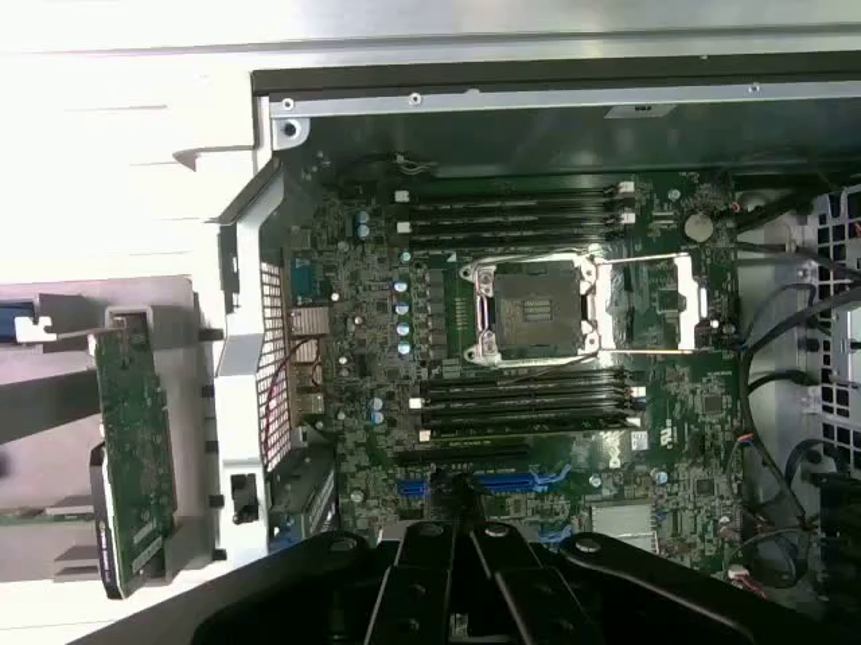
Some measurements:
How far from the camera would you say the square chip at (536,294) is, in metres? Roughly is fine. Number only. 0.36
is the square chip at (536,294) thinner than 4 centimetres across no
